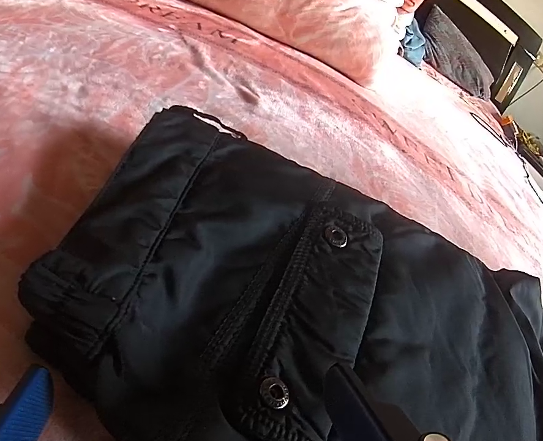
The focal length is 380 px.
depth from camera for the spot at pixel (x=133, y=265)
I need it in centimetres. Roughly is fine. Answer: 13 cm, roughly.
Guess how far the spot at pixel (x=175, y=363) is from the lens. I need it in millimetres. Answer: Somewhere near 119 mm.
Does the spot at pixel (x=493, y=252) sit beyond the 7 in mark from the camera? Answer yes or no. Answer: Yes
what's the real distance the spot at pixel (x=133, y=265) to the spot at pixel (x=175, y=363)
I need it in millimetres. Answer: About 38 mm.
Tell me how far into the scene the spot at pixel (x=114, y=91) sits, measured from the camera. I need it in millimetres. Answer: I'd estimate 268 mm.
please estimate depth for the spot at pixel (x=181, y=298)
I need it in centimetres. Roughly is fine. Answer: About 14 cm.
